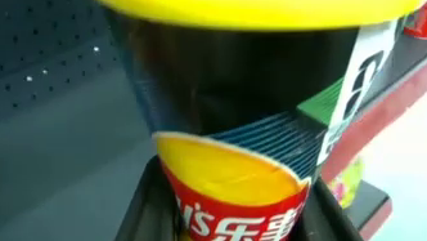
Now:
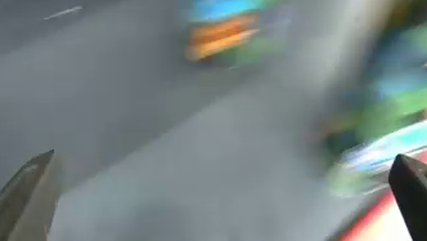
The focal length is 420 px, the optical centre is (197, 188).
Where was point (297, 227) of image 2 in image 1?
hidden
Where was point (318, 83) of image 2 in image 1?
hidden
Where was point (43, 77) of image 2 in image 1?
[41, 128]
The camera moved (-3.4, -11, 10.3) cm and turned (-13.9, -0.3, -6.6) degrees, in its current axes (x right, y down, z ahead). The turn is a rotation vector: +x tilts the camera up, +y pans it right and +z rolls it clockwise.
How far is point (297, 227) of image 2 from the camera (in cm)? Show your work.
Match in image 1: hidden, so can't triangulate
Estimated depth ≈ 28.3 cm
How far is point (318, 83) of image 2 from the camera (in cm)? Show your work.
Match in image 1: hidden, so can't triangulate
Estimated depth ≈ 35.3 cm
